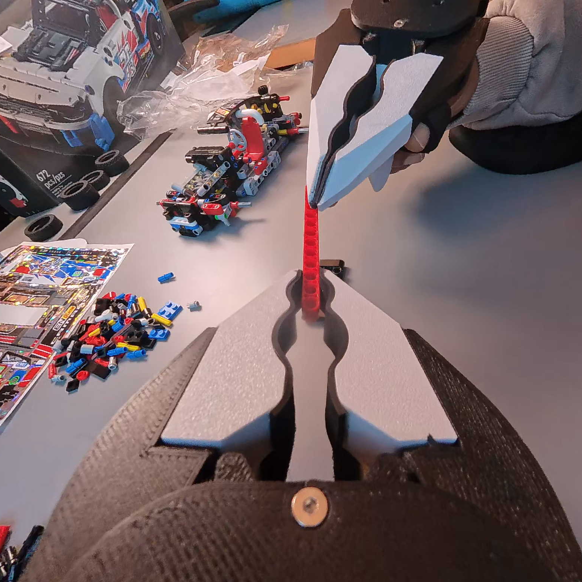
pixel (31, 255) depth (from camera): 38.3 cm
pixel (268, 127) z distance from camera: 39.5 cm
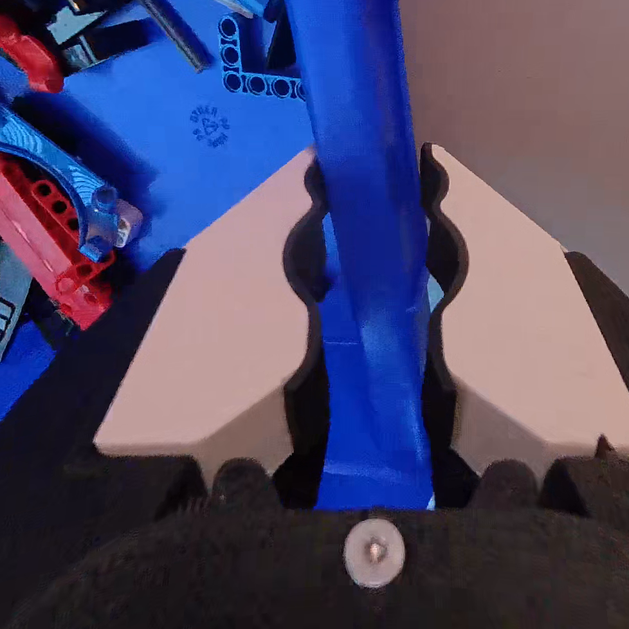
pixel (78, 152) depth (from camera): 21.2 cm
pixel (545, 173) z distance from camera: 17.6 cm
